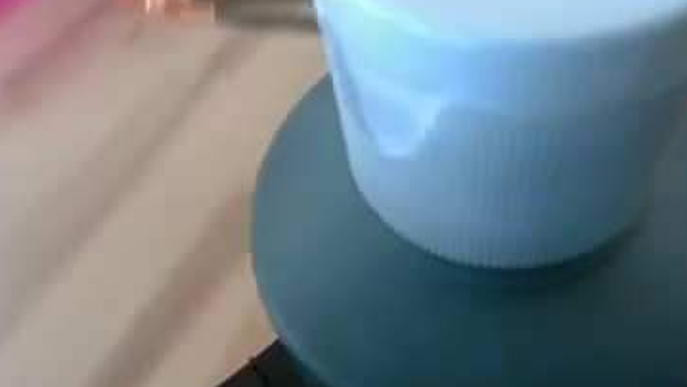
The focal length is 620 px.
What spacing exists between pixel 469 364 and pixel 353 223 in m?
0.02

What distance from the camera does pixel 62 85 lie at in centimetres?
36.9

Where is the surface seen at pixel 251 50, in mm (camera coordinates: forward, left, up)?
(370, 52, 83)

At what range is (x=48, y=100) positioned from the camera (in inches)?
14.24

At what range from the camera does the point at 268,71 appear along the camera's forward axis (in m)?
0.36

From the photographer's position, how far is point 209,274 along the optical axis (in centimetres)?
27.5

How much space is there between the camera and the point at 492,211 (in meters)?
0.05

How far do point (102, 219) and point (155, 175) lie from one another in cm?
3.2

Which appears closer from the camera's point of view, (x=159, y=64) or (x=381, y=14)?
(x=381, y=14)

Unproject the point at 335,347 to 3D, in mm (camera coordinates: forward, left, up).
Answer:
(57, 1, -14)

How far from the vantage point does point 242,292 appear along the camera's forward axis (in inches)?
10.51

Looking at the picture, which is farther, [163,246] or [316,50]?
[316,50]

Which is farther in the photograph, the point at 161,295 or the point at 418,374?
the point at 161,295

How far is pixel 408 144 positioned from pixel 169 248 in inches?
10.00

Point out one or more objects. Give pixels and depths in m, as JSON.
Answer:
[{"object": "dark shoulder", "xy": [506, 334], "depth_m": 0.054}, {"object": "white-capped bottle", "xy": [536, 37], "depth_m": 0.037}]

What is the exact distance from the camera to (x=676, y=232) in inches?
2.28

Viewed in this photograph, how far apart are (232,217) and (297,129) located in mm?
229

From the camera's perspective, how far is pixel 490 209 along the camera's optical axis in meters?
0.05
